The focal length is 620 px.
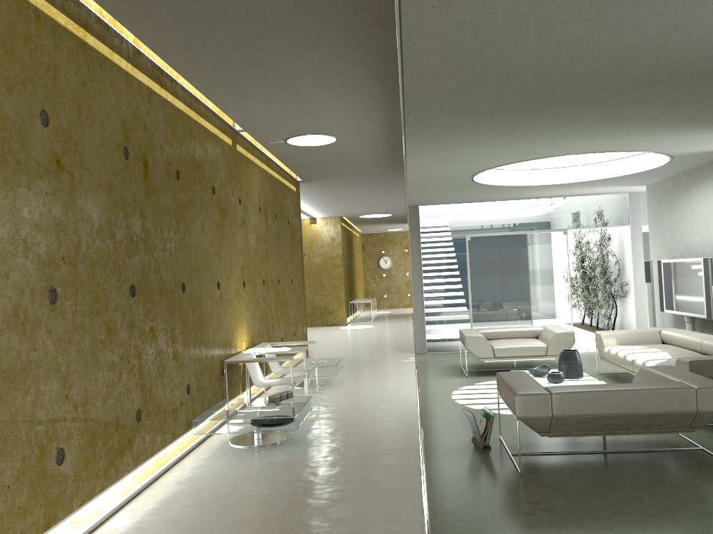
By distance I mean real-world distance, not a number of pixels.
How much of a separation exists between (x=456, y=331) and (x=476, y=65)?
793 centimetres

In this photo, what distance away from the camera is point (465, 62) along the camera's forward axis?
3.65 meters

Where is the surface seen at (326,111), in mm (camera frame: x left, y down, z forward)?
(334, -1714, 6802)

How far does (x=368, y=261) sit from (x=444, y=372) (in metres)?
17.6

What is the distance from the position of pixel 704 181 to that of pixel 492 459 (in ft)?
18.2

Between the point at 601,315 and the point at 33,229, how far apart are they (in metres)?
11.3

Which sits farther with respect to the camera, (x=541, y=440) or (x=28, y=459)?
(x=541, y=440)

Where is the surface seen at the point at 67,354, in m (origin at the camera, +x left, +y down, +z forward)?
(1.67, 0.51, 3.58)

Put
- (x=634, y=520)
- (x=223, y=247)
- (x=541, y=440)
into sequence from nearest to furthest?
(x=634, y=520), (x=541, y=440), (x=223, y=247)

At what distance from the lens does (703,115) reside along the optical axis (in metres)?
5.36

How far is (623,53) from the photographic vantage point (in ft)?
11.9

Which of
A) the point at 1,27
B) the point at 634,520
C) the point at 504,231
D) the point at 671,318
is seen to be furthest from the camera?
the point at 504,231

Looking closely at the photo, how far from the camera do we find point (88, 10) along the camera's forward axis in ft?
13.2

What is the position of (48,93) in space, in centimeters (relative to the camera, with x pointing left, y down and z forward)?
(176, -99, 352)

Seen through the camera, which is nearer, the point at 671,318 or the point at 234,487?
the point at 234,487

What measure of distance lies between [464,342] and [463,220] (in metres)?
3.27

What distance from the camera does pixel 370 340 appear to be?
14000 mm

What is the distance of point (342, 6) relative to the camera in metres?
4.18

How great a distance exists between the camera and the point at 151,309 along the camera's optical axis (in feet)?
15.6

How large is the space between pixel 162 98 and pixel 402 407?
157 inches

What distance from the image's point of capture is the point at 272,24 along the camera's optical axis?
4418 millimetres

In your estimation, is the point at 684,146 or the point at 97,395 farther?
the point at 684,146

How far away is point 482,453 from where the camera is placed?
4925mm
